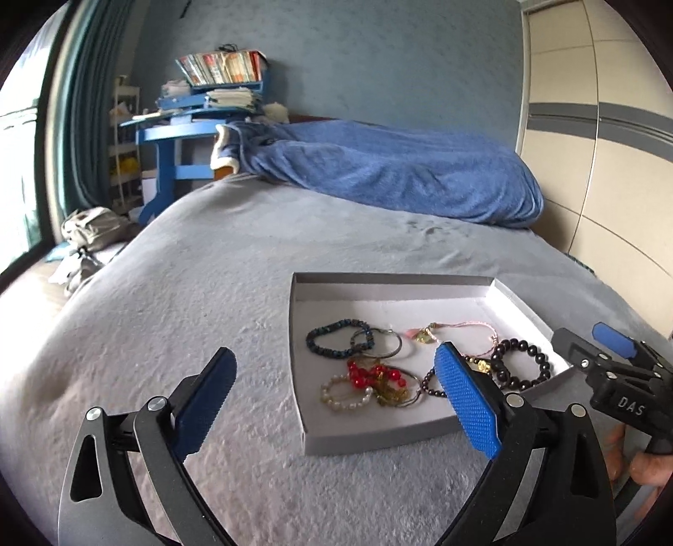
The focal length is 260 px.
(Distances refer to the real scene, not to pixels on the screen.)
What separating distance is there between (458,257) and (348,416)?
1.454 feet

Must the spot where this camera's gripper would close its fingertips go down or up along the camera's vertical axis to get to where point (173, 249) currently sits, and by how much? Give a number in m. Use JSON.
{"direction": "up", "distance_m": 0.080}

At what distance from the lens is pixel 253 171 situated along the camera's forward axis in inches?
34.27

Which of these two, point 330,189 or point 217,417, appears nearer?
point 217,417

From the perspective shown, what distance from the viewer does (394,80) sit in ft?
4.474

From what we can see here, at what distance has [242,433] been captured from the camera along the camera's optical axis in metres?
0.148

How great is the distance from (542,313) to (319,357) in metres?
0.385

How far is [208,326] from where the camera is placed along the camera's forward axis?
0.775ft

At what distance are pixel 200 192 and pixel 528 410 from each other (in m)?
0.708

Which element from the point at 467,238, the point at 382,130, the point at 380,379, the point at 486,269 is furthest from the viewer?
the point at 382,130

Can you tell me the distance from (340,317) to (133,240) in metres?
0.414

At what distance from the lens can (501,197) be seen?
2.726 feet

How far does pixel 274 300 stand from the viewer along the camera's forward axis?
295 millimetres

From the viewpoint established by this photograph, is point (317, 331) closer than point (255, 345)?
No

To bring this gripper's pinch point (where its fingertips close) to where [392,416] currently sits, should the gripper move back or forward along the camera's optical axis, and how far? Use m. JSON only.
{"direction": "forward", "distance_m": 0.045}

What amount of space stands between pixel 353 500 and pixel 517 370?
8.55 inches

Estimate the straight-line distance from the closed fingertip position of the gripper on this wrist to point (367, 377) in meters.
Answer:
0.085

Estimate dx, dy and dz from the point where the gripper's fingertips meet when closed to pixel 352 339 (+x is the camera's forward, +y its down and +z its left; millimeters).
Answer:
(117, 25, -16)

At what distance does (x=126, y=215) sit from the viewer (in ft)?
4.432

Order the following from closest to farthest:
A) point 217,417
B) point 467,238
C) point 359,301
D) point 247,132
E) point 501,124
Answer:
1. point 217,417
2. point 359,301
3. point 467,238
4. point 247,132
5. point 501,124

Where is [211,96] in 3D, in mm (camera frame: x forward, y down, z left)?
(913, -874, 600)

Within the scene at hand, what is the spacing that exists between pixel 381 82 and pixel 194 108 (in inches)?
49.38

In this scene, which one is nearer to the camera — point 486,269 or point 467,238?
point 486,269

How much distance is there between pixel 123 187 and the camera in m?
1.378

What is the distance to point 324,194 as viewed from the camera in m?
0.893

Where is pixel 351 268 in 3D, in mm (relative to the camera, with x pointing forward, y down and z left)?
(399, -15, -23)

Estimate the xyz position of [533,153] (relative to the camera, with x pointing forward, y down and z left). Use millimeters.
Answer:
(1375, -943, -1497)
